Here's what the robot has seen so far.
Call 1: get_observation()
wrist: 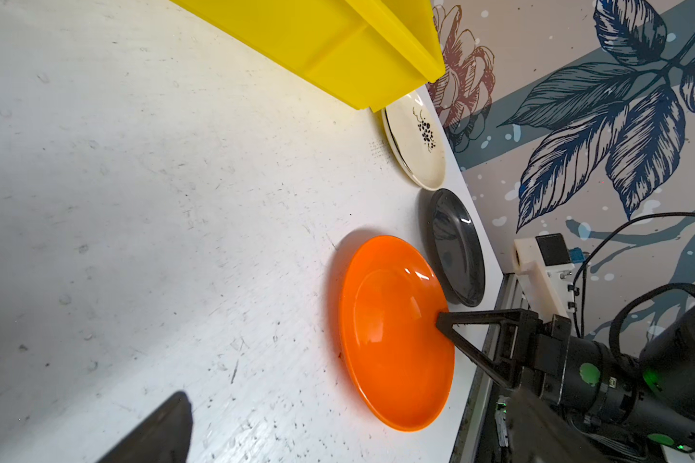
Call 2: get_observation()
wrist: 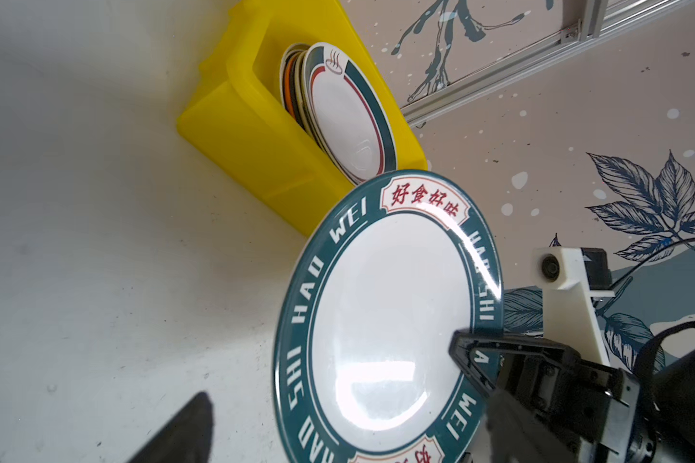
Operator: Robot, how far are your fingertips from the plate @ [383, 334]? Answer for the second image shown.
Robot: 10.6 cm
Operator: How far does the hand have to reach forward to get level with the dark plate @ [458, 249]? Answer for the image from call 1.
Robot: 32.4 cm
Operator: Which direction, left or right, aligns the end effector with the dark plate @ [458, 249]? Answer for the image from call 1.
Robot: right
